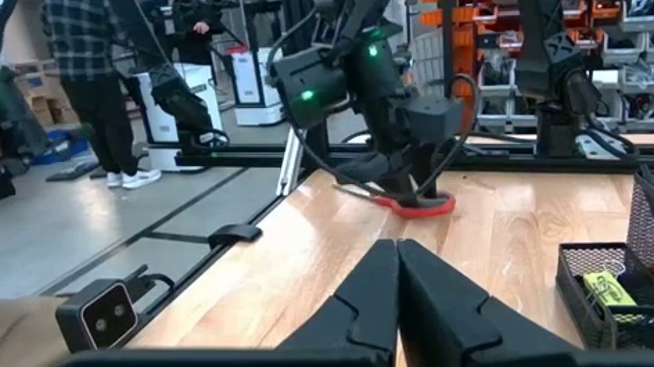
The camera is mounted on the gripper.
From the camera, how far is point (383,226)?
about 511 millimetres

If I'm looking through this camera, how far away is point (626,335)?
about 259 millimetres

Find the depth of point (10,326).
about 697 millimetres

How far away does point (194,342) sit from the point where this was shot?
about 368 millimetres

Checking: how far is point (419,171) from point (383,226)?
about 75 millimetres

